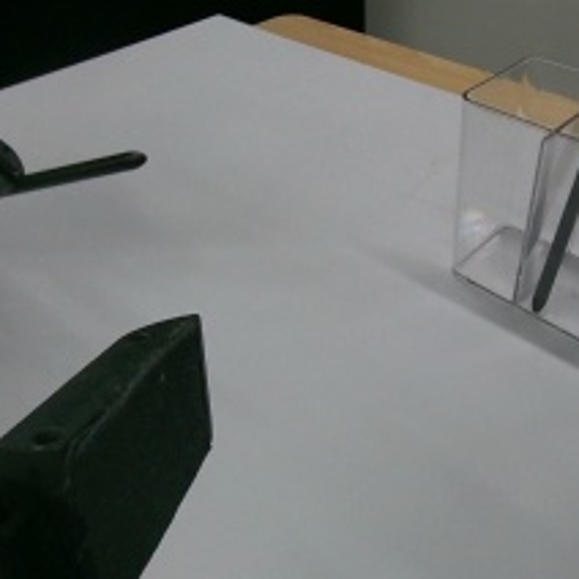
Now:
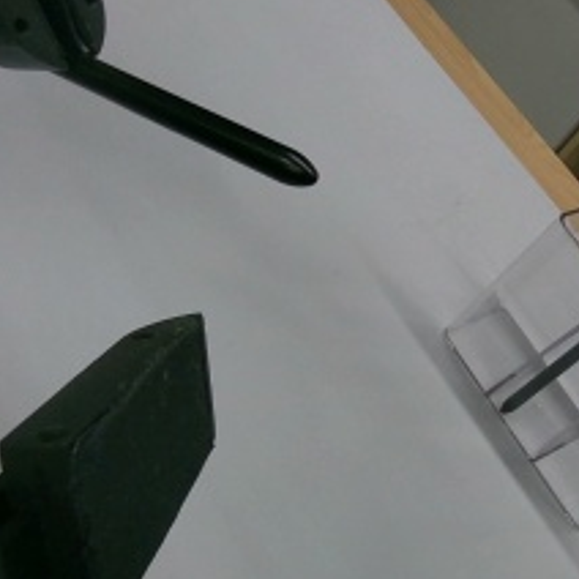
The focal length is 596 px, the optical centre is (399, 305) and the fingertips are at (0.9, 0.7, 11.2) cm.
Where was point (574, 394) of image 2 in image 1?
out of view
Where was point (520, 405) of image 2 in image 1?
[548, 296]
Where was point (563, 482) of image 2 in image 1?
out of view
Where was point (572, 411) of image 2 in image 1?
out of view
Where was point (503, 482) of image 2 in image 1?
[562, 373]
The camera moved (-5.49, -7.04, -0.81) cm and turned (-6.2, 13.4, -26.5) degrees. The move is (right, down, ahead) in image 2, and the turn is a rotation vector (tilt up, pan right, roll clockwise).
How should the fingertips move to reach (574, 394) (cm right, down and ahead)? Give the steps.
Same point in image 1: out of view, so can't triangulate
Estimated depth ≈ 27.6 cm
Right of the camera = (x - centre x) * depth / focal length = (574 - 399) * 27.6 / 596 = 8.1 cm
Down from the camera = (y - centre y) * depth / focal length = (394 - 305) * 27.6 / 596 = 4.1 cm
Offset = (right, down, depth) - fingertips = (8.1, 4.1, 27.6) - (0.9, 0.7, 11.2) = (7.2, 3.4, 16.4) cm
Would the fingertips close on that exact spot? no
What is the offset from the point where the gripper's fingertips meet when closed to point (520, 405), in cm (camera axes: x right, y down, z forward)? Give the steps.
Same point in image 1: (548, 296)
Lens distortion: small
Without the rotation = (548, 296) rotated by (6.2, -13.4, 26.5) degrees = (414, 269)
Shift in y = 269 - 405 = -136 px
Pixels from centre = 269 - 305 = -36 px
Depth = (focal length * move down - pixels from centre * move ahead) / shift = (596 * (-7.04) - (-36) * (-0.81)) / (-136) = (-4195.84 - 29.16) / (-136) = -4225 / (-136) = 31.1 cm
Right of the camera = (x - centre x) * depth / focal length = (520 - 399) * 31.1 / 596 = 6.3 cm
Down from the camera = (y - centre y) * depth / focal length = (405 - 305) * 31.1 / 596 = 5.2 cm
Offset = (right, down, depth) - fingertips = (6.3, 5.2, 31.1) - (0.9, 0.7, 11.2) = (5.4, 4.5, 19.9) cm
Would the fingertips close on that exact spot? no
